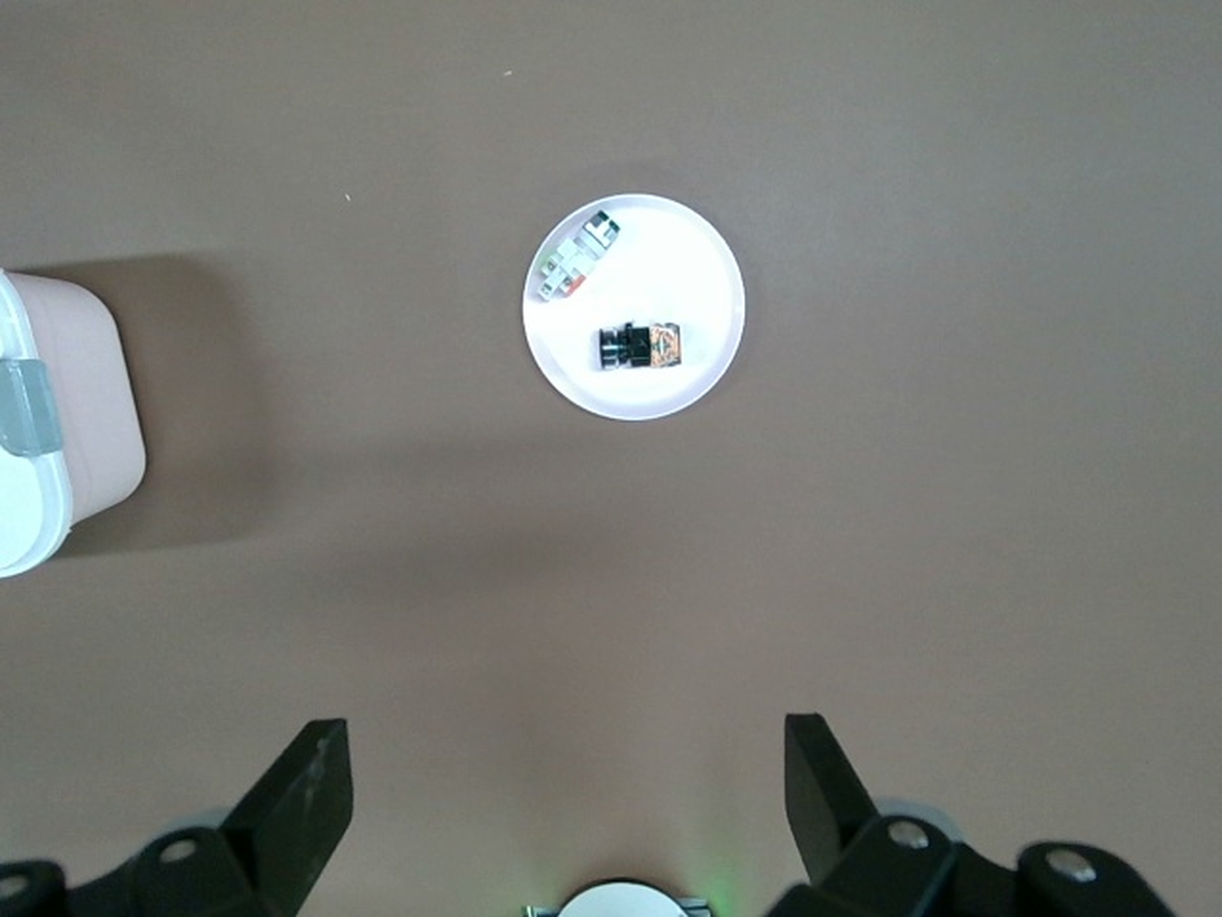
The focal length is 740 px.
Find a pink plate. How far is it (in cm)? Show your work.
Pixel: (690, 277)
Edges: (633, 195), (633, 421)
Apparent size = 421 - 195 = 226 px
True size ≈ 18.6 cm
Distance from the camera = focal length · true size / apparent size = 740 · 18.6 / 226 = 60.9 cm
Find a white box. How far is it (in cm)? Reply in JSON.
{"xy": [58, 400], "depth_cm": 53.2}
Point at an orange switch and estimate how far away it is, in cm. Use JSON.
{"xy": [638, 344], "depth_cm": 63.0}
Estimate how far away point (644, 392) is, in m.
0.640
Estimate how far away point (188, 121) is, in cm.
60.9
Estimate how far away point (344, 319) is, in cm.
63.7
